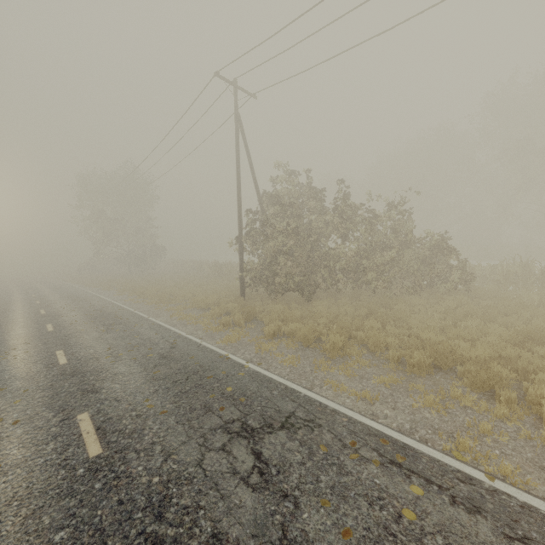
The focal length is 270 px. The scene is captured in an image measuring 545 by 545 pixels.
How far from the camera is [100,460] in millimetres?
4109

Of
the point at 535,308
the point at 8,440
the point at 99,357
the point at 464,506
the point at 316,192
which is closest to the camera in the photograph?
the point at 464,506

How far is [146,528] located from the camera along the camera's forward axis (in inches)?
120

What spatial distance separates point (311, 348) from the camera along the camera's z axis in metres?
8.48

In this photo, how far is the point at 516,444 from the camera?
4.24 metres

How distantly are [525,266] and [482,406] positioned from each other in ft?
43.2

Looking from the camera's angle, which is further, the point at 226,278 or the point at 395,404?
the point at 226,278

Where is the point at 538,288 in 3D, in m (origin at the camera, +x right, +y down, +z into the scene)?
(12.22, 0.72, 12.52)

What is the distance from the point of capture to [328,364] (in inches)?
288

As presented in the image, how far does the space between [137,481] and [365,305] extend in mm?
10436

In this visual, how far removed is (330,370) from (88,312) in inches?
547

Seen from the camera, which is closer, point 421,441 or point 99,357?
point 421,441

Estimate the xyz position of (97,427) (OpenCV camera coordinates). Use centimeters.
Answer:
(-314, 278, 488)

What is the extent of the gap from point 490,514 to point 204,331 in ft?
30.8

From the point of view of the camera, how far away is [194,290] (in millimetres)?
19344

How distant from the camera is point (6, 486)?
3770 millimetres

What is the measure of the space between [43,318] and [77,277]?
3023cm

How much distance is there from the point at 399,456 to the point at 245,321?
863 cm

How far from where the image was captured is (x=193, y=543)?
113 inches

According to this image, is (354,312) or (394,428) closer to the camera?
(394,428)

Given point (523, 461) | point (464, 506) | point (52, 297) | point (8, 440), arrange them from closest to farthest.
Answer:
point (464, 506) < point (523, 461) < point (8, 440) < point (52, 297)

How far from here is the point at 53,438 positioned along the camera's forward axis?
4699mm
